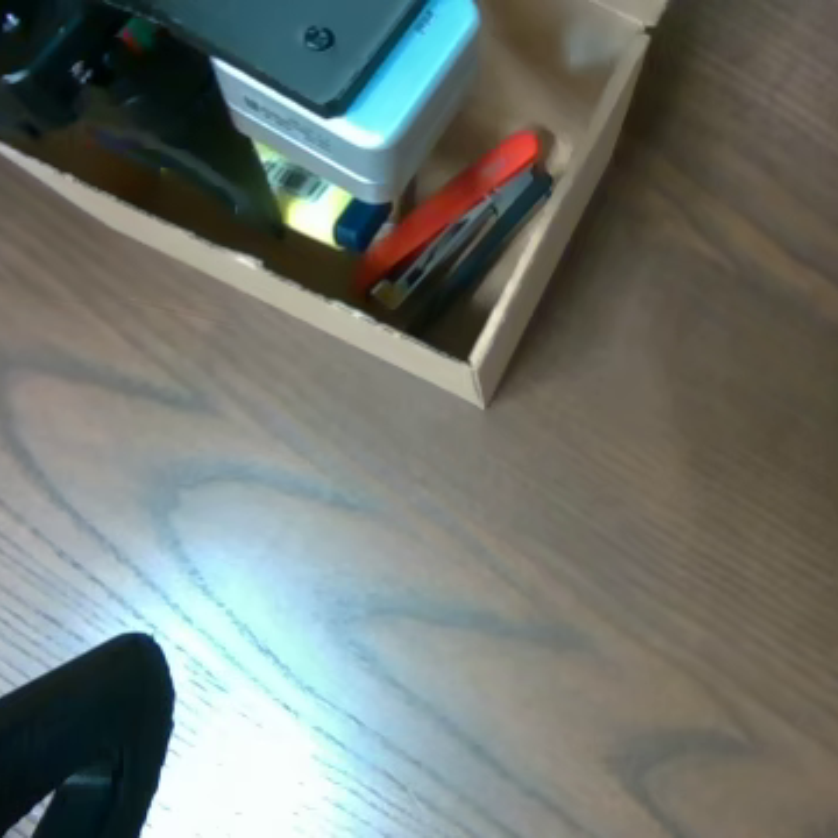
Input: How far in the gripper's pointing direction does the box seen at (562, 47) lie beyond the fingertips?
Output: 249 millimetres
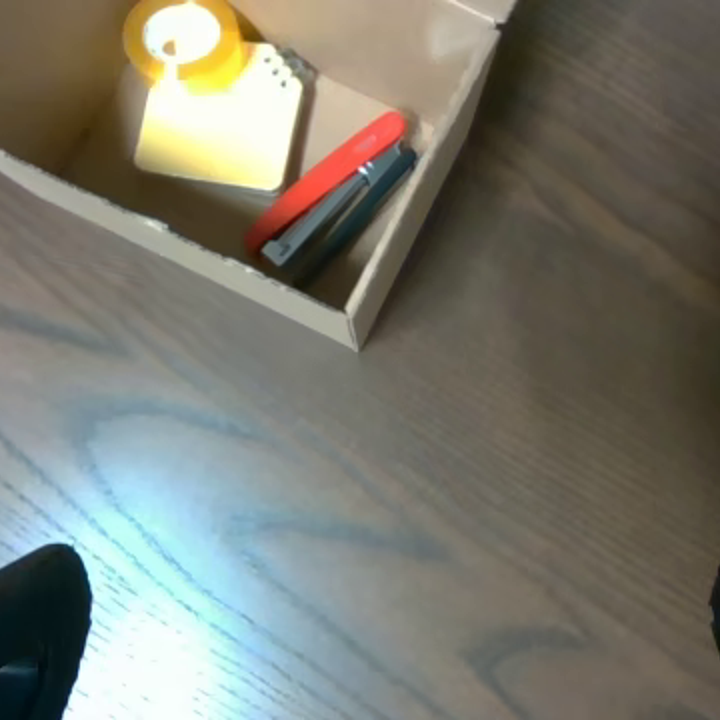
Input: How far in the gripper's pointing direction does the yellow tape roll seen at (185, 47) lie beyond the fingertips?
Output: 297 millimetres
